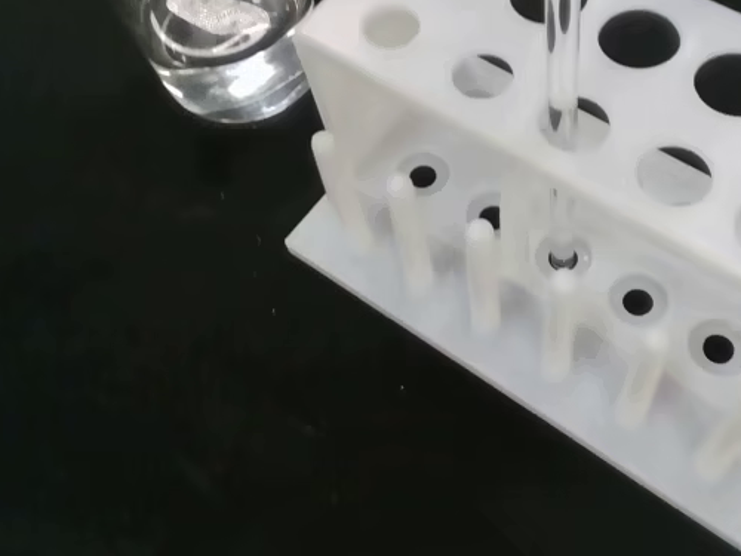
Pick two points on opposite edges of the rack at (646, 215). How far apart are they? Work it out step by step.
True span: about 13.1 cm
Edge pixels: (554, 424), (736, 13)
Span in the image = sqrt((736 - 554)^2 + (424 - 13)^2) = 449 px
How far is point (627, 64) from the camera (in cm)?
34.2
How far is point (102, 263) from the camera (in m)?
0.319
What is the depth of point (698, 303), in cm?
28.9
